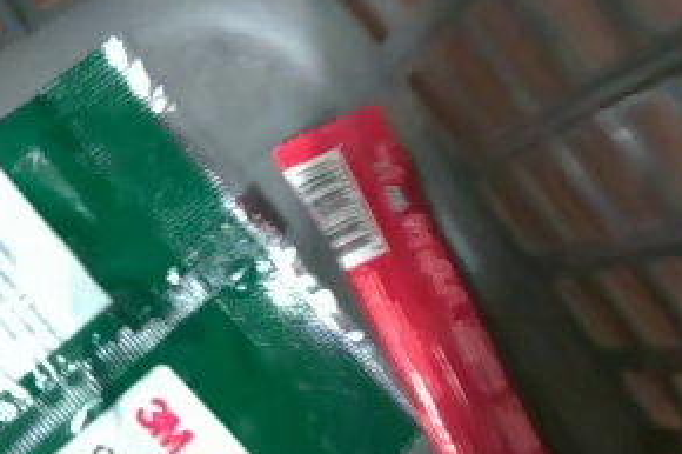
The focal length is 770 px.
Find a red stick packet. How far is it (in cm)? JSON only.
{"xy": [424, 358], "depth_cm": 22.2}
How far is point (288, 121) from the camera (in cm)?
22.4
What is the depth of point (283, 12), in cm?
22.6
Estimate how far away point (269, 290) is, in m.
0.214
